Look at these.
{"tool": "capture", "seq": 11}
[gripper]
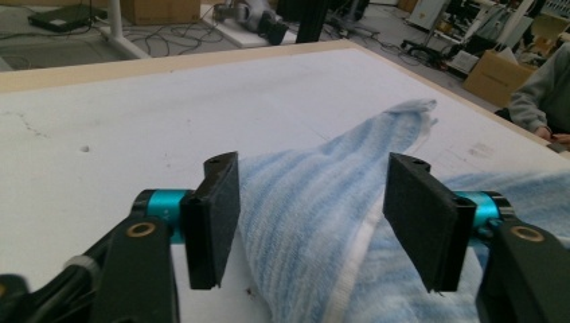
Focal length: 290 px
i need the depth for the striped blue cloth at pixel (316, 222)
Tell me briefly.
Around 5.2in.
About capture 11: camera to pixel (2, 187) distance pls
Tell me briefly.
Close to 6.8in.
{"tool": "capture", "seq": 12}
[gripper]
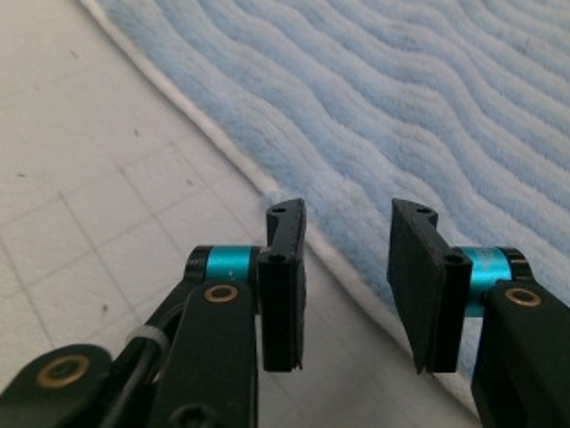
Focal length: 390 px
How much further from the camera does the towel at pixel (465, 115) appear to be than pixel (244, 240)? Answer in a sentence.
My estimate is 1.5in.
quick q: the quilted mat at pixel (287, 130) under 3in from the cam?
Nope.
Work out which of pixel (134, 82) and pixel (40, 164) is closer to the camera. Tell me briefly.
Going with pixel (40, 164).
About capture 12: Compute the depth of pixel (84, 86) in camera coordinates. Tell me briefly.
Somewhere near 6.3in.
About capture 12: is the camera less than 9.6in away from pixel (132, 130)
Yep.
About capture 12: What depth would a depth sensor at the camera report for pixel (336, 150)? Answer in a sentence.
I'd estimate 5.8in.
